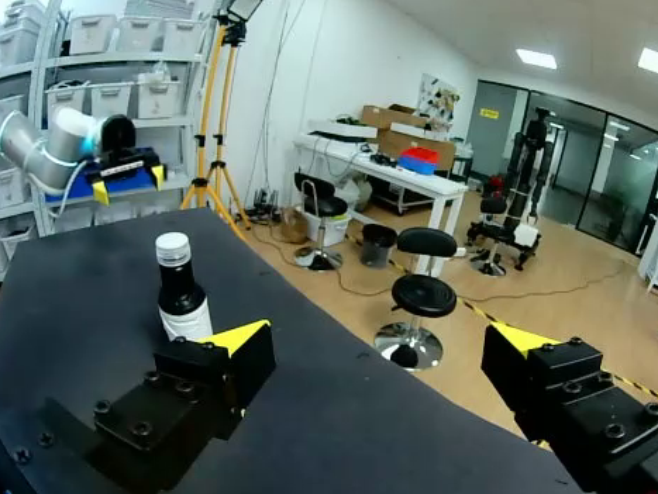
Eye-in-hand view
**In terms of distance to the camera, which is greater: the spot at pixel (385, 203) or the spot at pixel (286, 80)?**
The spot at pixel (385, 203)

**Work out how far the spot at pixel (385, 203) is from the spot at pixel (516, 241). Give it in metres.**
Around 1.57 metres

**Does the spot at pixel (312, 252) appear deeper in the image than the spot at pixel (312, 303)?**
Yes

**What is the distance between the camera and the spot at pixel (378, 255) in metres?**
Around 2.15 metres

